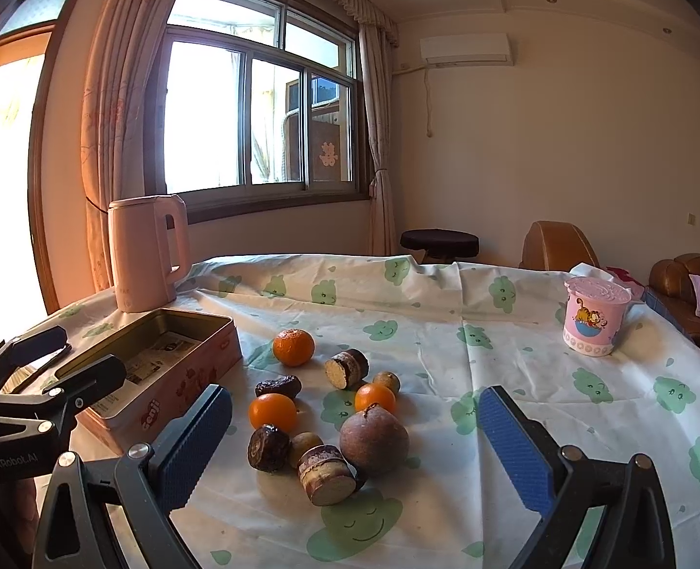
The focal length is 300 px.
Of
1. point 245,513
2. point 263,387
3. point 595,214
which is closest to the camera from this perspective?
point 245,513

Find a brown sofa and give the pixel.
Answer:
[686, 296]

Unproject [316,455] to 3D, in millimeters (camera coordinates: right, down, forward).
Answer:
(-22, 106, 164)

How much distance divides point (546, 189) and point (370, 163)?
1.475 meters

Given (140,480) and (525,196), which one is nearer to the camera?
(140,480)

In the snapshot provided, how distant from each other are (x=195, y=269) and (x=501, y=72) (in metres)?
2.658

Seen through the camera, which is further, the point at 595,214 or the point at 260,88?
the point at 595,214

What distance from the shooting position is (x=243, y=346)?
0.356 meters

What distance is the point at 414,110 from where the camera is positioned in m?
2.314

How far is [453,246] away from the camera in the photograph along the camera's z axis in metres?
1.979

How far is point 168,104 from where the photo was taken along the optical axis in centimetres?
103.8

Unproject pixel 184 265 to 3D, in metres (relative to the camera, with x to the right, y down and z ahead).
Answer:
(-0.312, -0.039, 0.502)

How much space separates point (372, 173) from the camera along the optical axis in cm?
238.9

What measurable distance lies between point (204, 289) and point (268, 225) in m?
1.173

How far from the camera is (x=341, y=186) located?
88.69 inches

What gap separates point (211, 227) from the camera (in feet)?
4.366

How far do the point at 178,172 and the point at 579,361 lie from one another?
1.583 metres

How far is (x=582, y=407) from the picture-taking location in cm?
20.7
